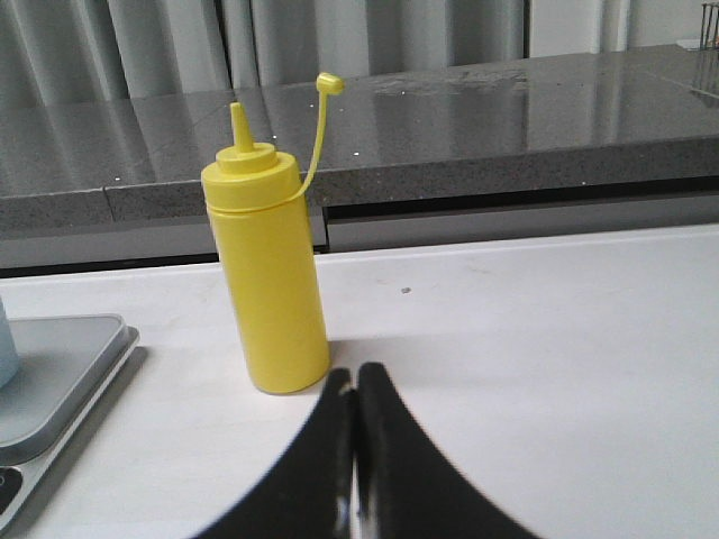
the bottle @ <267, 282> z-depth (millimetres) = 354
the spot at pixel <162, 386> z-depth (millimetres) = 427
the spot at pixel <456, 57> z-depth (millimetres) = 1101
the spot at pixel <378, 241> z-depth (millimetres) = 608
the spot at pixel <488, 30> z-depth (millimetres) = 1105
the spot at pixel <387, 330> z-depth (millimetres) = 463
